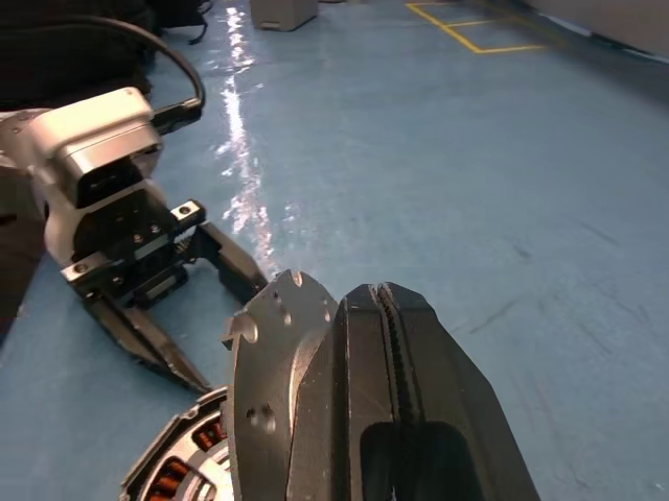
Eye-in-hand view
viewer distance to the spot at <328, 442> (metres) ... 0.060
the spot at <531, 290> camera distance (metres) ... 0.243
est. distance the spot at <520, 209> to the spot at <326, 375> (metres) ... 0.274
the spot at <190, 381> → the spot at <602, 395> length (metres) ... 0.196
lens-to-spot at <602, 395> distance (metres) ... 0.196
